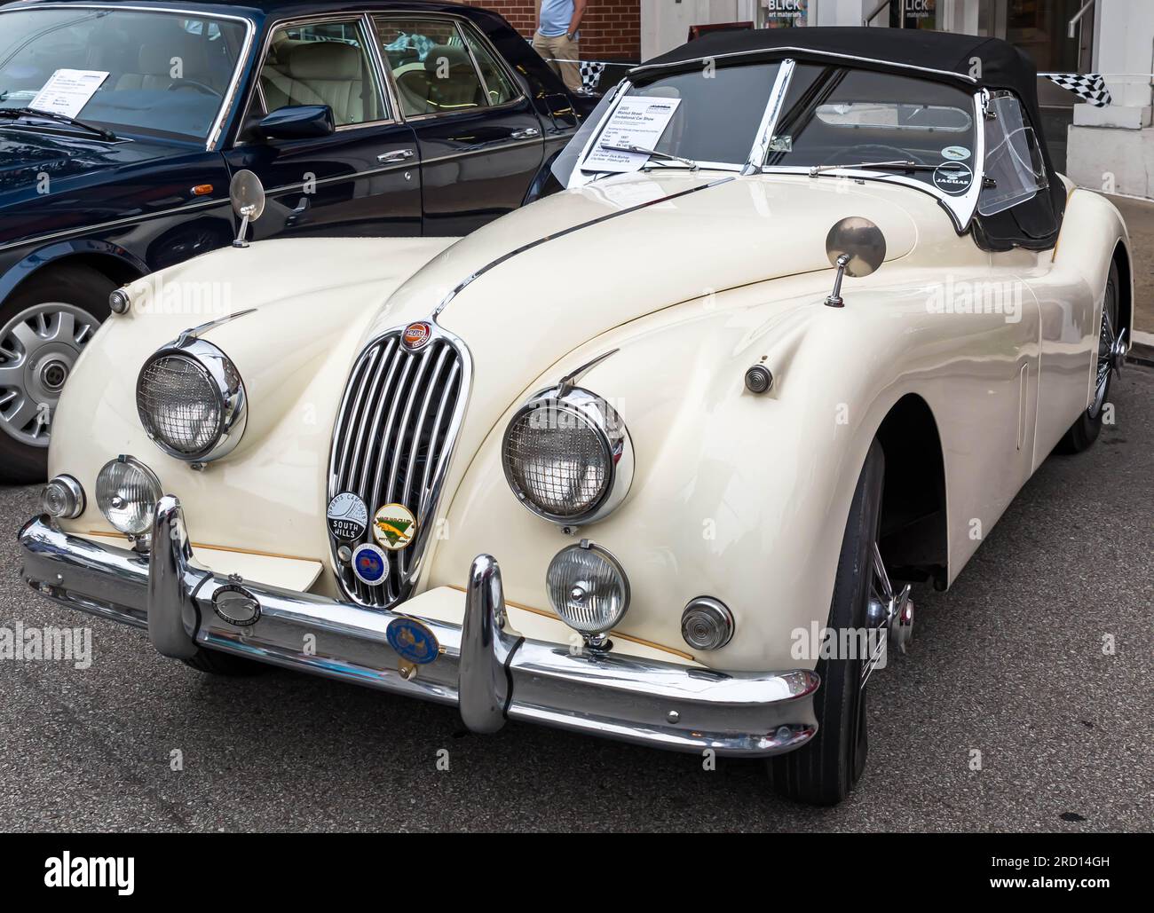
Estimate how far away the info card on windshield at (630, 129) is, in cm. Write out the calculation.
Edge pixels: (580, 169), (679, 99)
Real span: about 41.1 cm
Apparent span = sqrt((679 - 580)^2 + (169 - 99)^2) = 121 px
Focal length: about 1250 px
Depth = focal length * real span / apparent span = 1250 * 41.1 / 121 = 424.6 cm
